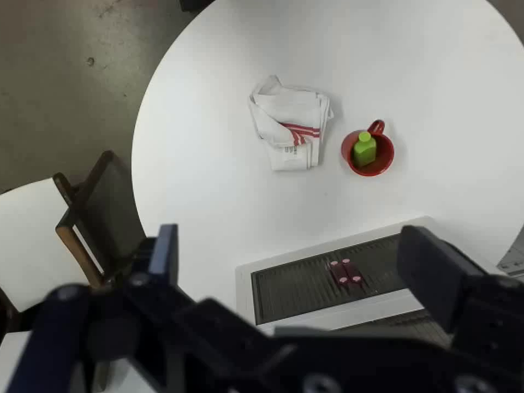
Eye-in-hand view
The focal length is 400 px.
will need to grip the folded cloth, how wide is it
Round it. Reply in plain English.

Width-wise, the folded cloth comes in at 17 centimetres.

Give me the depth of the round white table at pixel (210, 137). Round it. Reply in plain English.

The camera is separated from the round white table by 95 centimetres.

What distance separates the green bottle from the camera? Round it. Reply in plain English.

Measured from the camera, the green bottle is 88 centimetres away.

